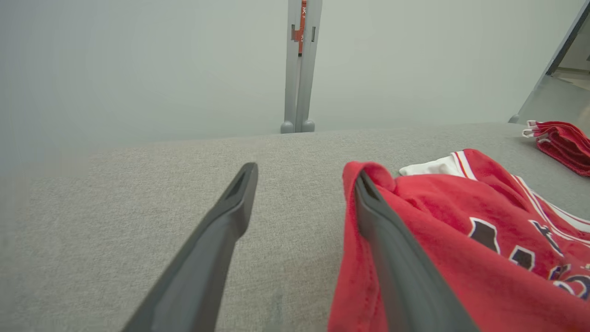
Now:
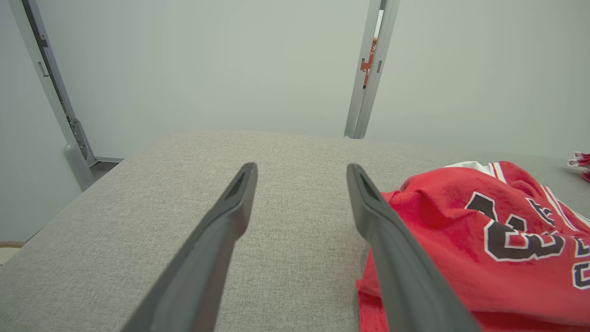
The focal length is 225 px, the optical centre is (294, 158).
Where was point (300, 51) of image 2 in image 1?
[210, 19]
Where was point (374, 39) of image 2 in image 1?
[303, 1]
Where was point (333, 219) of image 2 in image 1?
[259, 311]
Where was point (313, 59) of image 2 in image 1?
[230, 28]
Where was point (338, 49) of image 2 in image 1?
[260, 12]
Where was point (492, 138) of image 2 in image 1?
[435, 104]
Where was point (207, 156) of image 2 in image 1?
[57, 211]
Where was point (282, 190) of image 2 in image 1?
hidden
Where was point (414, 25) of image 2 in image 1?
out of view
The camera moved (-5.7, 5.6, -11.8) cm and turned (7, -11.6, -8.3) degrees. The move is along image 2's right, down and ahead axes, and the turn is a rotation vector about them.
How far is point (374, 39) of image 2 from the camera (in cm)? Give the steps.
Match in image 1: (303, 1)
Lens distortion: small
With the camera's turn undone = (303, 1) rotated by (-7, 11.6, 8.3) degrees = (367, 40)
Parallax in x = 367 − 374 = -7 px, too small to triangulate
Depth by eye ≈ 66.3 cm
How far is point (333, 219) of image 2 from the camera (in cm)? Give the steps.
Match in image 1: (259, 311)
Lens distortion: small
With the camera's turn undone = (259, 311) rotated by (-7, 11.6, 8.3) degrees = (278, 347)
Parallax in y = 347 − 219 = 128 px
Pixels from centre = 347 − 158 = 189 px
Depth = (focal length × move down − pixels from centre × move ahead) ÷ parallax = (225 × 5.6 − 189 × (-11.8)) ÷ 128 = (1260 − (-2230.2)) ÷ 128 = 3490.2 ÷ 128 = 27.3 cm
